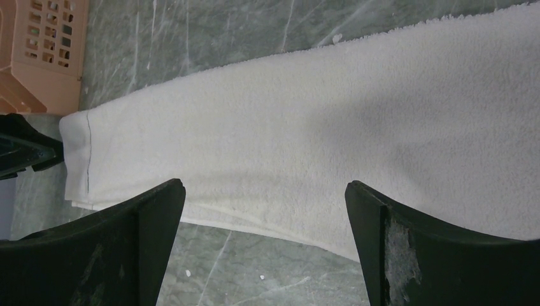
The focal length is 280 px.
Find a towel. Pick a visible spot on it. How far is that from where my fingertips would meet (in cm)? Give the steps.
Where the fingertips would meet: at (264, 186), depth ≈ 14.9 cm
Towel: at (398, 109), depth ≈ 18.5 cm
Forward = object depth - fingertip depth = 18.5 - 14.9 = 3.6 cm
Right of the fingertips ≈ 8.9 cm
Down from the fingertips ≈ -4.7 cm
Straight-line distance = √(forward² + right² + down²) = √(3.6² + 8.9² + (-4.7)²) = 10.7 cm
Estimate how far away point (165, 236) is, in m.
0.124
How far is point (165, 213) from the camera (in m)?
0.124
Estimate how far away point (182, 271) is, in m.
0.295
